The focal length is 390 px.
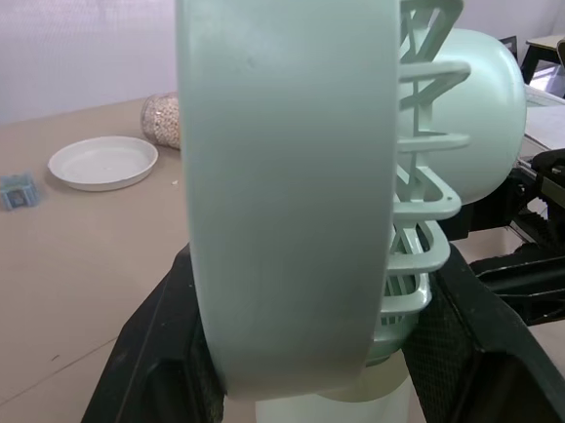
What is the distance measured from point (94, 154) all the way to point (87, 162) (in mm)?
20

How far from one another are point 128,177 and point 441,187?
0.376 m

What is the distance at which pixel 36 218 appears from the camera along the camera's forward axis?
0.342 m

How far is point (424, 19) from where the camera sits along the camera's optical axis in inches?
2.52

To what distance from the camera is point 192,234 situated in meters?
0.056

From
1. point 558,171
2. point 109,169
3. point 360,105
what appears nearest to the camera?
point 360,105

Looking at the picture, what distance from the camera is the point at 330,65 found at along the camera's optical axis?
56 millimetres

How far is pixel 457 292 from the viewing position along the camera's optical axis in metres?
0.063

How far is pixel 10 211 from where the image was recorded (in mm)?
346

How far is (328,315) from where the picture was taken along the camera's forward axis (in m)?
0.058

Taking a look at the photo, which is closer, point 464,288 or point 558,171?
point 464,288

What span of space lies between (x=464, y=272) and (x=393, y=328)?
0.016 m

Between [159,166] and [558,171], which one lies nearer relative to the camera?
[558,171]

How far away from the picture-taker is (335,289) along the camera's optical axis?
56mm

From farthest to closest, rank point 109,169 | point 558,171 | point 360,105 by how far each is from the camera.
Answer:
point 109,169, point 558,171, point 360,105

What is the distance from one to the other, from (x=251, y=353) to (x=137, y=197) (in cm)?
35.6

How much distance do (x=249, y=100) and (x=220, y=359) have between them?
0.135 ft

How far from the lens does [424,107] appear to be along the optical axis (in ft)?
0.226

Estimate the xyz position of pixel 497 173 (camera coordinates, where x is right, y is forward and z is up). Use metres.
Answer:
(0.056, 0.098, 0.010)

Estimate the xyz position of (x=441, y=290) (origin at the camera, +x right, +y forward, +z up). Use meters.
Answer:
(0.027, 0.064, -0.014)

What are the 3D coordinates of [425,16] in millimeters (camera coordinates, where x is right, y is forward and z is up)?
(24, 64, 33)

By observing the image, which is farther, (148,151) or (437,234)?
(148,151)
